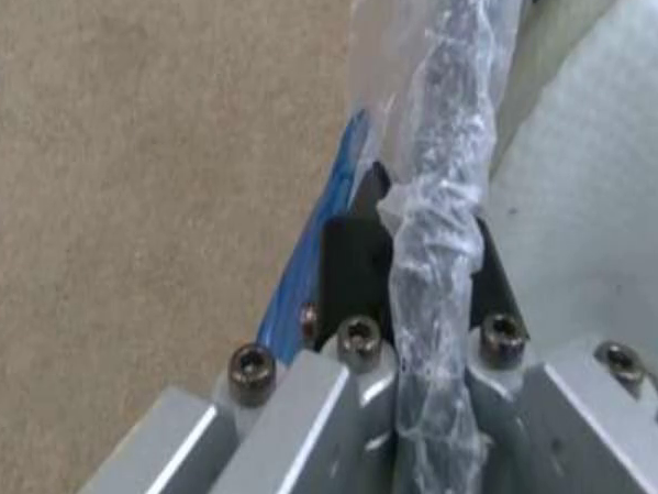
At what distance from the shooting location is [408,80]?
0.112 m

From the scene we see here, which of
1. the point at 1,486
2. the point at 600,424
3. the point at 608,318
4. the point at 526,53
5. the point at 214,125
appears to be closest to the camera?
the point at 600,424

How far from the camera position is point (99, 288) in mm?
416

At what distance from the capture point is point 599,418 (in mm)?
76

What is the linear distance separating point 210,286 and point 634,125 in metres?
0.359

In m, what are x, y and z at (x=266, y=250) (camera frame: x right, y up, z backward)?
(-0.053, -0.002, -0.457)

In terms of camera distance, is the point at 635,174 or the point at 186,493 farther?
the point at 635,174

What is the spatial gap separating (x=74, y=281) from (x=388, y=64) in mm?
362

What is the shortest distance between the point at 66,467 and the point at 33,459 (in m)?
0.022

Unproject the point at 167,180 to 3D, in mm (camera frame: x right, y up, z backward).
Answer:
(-136, 42, -452)

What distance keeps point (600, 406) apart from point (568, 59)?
0.214 feet

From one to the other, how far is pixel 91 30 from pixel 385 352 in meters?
0.472

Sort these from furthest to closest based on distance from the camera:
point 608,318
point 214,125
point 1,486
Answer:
point 214,125, point 1,486, point 608,318

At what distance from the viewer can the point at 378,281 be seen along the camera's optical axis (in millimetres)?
109

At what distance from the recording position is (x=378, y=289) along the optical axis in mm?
108

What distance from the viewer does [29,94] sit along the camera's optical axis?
452mm

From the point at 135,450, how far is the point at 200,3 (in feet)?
1.599

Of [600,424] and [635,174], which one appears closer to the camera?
[600,424]

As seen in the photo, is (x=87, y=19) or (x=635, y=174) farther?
(x=87, y=19)

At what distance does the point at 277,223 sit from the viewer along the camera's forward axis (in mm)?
466

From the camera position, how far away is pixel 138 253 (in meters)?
0.431

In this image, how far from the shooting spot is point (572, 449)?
8.1 cm

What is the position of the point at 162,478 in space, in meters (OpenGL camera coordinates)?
(-0.023, -0.023, -0.074)
